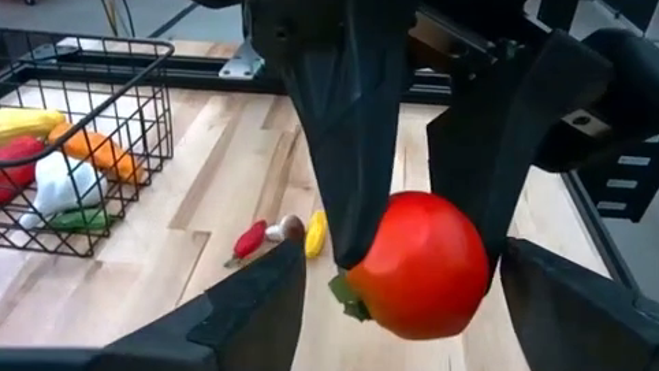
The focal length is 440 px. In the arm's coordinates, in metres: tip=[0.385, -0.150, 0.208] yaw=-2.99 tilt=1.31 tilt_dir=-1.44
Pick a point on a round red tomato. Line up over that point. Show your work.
Round red tomato: pixel (417, 281)
Where the gripper would land: (405, 255)
Offset right in the picture ≈ -0.001 m
Offset up in the picture ≈ -0.017 m
Picture right, in the arm's axes = (cos(yaw), sin(yaw)) = (cos(-2.99), sin(-2.99)) = (-0.989, -0.151)
Picture up, in the arm's axes = (-sin(yaw), cos(yaw)) = (0.151, -0.989)
Move = offset right × picture right + offset up × picture up = -0.001 × (-0.989, -0.151) + (-0.017) × (0.151, -0.989) = (-0.002, 0.017) m
Goal = tip + move = (0.385, -0.150) + (-0.002, 0.017) = (0.383, -0.133) m
Length of the move = √((-0.002)² + 0.017²) = 0.017 m
Already lined up (within 0.02 m)? 0.017 < 0.02, so yes
